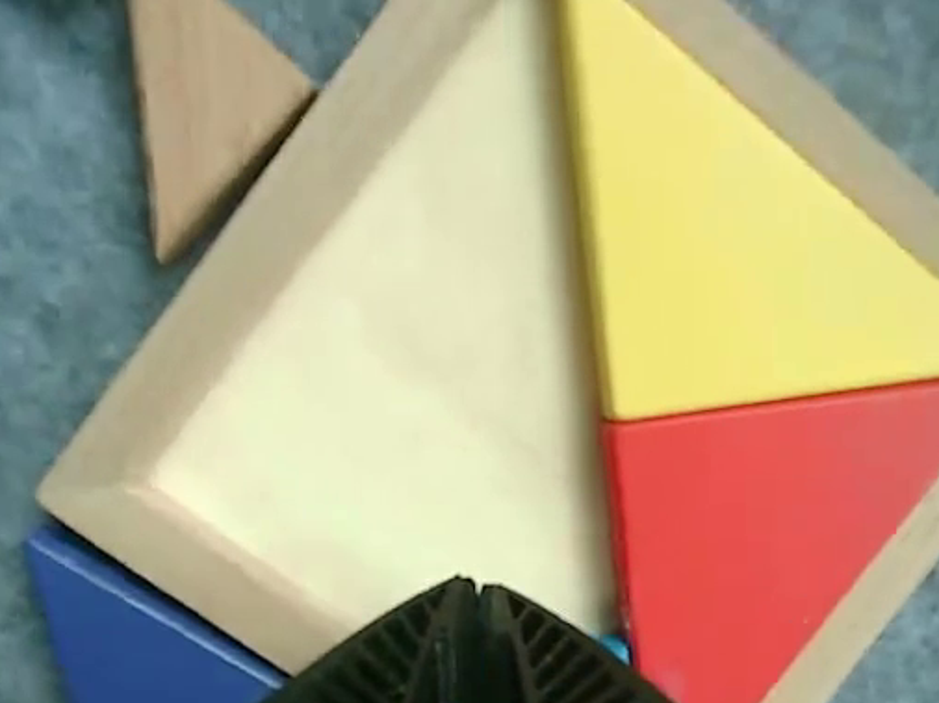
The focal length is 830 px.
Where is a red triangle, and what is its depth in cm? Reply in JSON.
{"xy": [772, 520], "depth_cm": 13.4}
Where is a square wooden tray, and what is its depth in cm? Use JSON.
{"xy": [102, 494], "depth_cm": 12.4}
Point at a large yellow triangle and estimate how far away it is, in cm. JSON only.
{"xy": [754, 242], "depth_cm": 12.8}
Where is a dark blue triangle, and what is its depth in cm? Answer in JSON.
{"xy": [121, 651], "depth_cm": 12.7}
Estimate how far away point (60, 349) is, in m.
0.131
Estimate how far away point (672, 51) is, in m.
0.124
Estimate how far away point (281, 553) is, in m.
0.132
